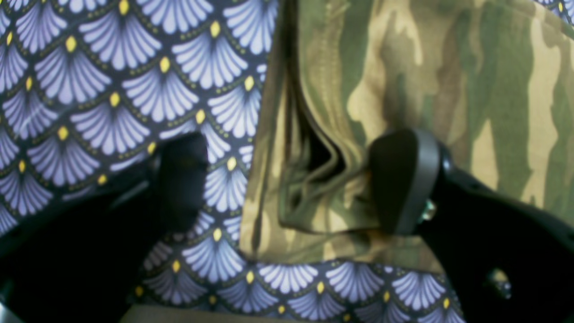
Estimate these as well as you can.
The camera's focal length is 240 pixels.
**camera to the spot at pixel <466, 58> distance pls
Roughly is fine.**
12 cm.

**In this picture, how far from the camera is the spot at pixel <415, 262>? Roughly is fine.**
14 cm.

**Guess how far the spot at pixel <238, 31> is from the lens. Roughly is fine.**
11 cm.

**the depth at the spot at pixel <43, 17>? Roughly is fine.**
10 cm.

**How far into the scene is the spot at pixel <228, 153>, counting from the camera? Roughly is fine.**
12 cm.

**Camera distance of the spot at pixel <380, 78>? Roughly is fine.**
12 cm.

